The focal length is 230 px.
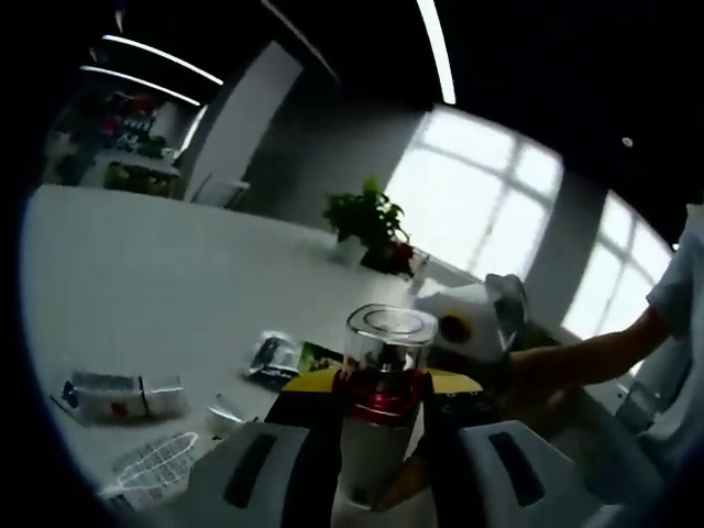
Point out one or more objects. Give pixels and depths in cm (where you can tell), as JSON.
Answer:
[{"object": "red-marked tube", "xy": [119, 393]}, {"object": "printed tube", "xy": [160, 468]}, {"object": "dark sachet", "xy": [273, 358], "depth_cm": 25.9}]

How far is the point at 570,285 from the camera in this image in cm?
177.4

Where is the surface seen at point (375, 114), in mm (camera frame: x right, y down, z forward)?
(-2, -1847, 2312)

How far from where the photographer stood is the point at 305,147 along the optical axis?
8.227ft

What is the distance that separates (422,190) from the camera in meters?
2.25

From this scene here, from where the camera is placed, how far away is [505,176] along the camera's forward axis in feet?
6.53

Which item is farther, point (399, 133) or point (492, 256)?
point (399, 133)

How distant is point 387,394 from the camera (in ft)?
0.30

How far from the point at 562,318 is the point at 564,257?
626mm

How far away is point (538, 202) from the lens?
1.89 metres

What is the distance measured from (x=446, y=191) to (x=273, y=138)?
239.5 centimetres

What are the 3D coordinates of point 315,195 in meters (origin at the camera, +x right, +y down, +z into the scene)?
(-0.692, -0.867, 2.501)

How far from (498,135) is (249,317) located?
9.010 feet

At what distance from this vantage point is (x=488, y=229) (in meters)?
2.07

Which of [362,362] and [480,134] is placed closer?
[362,362]

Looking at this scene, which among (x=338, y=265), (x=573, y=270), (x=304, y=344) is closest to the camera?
(x=304, y=344)

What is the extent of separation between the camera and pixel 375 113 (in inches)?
91.00

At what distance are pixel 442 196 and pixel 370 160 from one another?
88.0 cm
